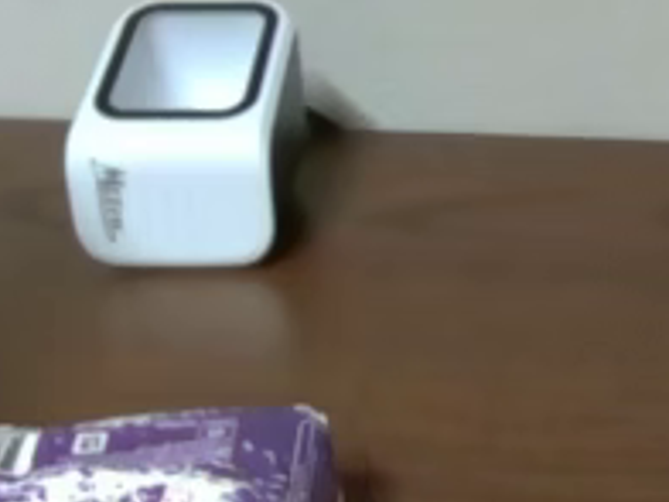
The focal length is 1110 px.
Looking at this photo, would you say the spot at (15, 500) is nearer to the camera than the spot at (442, 18)?
yes

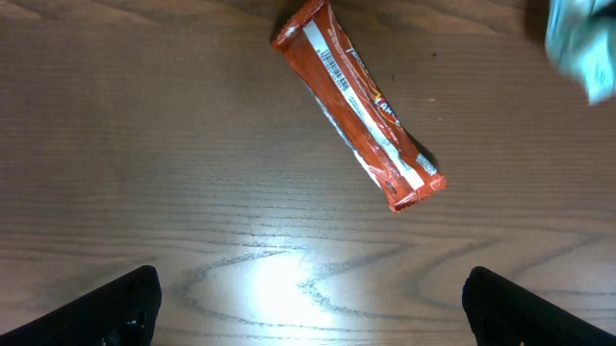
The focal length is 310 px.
Looking at this photo, would you say the spot at (51, 268) is nearer to the camera than the spot at (54, 32)?
no

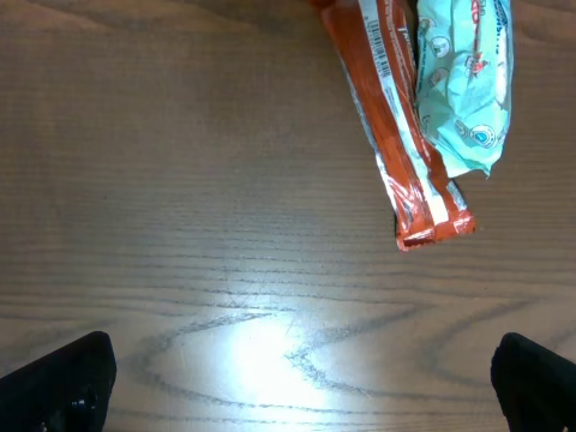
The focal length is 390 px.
Looking at this photo, would you say the spot at (492, 78) is nearer to the camera than the spot at (378, 387)?
yes

